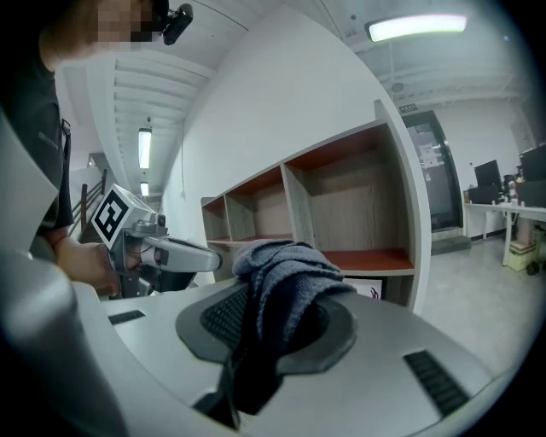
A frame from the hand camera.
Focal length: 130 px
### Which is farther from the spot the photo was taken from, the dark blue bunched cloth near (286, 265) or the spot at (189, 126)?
the spot at (189, 126)

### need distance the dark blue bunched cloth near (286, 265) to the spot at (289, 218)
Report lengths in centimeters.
about 39.1 cm

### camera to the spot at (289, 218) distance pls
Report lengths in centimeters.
about 47.7 cm

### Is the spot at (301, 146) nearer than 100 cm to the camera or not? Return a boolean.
true

